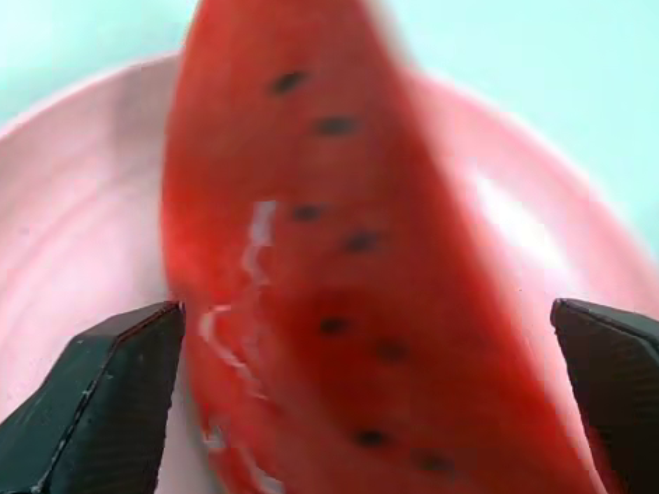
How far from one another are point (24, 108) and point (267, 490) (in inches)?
4.45

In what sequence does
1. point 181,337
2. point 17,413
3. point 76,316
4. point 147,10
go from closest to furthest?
point 17,413
point 181,337
point 76,316
point 147,10

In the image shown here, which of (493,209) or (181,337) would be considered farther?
(493,209)

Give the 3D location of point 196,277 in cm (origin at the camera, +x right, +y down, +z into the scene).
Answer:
(-2.9, 0.7, 11.9)

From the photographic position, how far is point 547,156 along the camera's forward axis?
176 mm

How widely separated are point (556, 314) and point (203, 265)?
7.1 cm

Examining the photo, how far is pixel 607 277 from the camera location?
0.559 ft

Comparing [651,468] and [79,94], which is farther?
[79,94]

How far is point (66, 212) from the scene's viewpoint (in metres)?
0.135

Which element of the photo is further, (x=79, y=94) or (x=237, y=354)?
(x=79, y=94)

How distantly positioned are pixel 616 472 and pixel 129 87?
0.133 metres

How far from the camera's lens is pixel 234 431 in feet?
0.363

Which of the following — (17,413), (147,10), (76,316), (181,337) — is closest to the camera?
(17,413)

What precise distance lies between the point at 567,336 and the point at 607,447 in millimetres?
19

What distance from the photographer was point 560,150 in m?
0.209

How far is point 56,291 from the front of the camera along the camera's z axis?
0.420 ft

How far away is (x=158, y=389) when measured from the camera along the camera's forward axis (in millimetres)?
87

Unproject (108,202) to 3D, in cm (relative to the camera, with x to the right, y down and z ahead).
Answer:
(-5.6, -1.1, 14.0)

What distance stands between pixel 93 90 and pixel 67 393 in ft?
0.307

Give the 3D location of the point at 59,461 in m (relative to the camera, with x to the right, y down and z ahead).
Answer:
(-0.029, 0.023, 0.058)

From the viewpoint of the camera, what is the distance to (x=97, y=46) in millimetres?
158

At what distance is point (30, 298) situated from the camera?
0.125 m

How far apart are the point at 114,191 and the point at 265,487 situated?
8.3 cm
